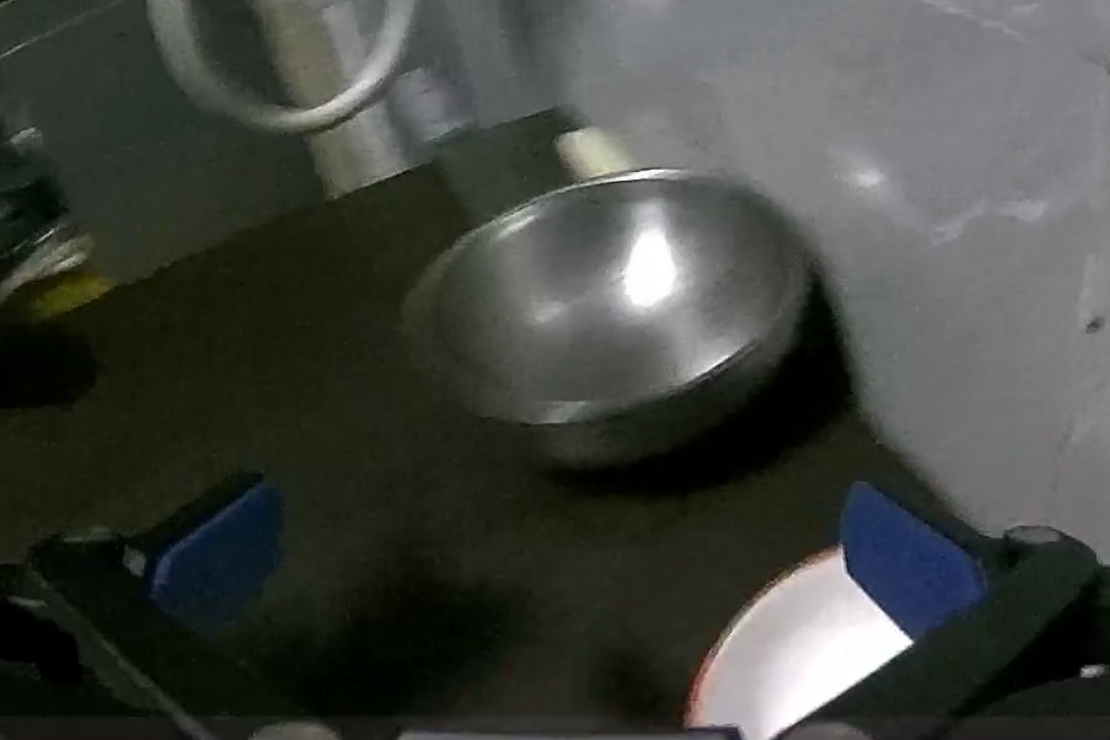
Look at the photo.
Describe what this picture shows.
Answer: A shiny, round metal bowl sits on a dark surface, between and beyond two gripper fingers with blue pads. A white item with a reddish rim is partly hidden behind the right finger, and a pale ring shape is visible near the top. The area to the right is a smooth grey surface, and the image is somewhat blurry.
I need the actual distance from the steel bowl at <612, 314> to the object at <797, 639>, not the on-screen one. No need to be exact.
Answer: Estimated: 15 centimetres.
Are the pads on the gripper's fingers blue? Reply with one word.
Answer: Yes
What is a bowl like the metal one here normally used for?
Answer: It is normally used for holding or mixing food.
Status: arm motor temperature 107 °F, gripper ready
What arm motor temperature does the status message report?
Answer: The reported arm motor temperature is 107 °F.
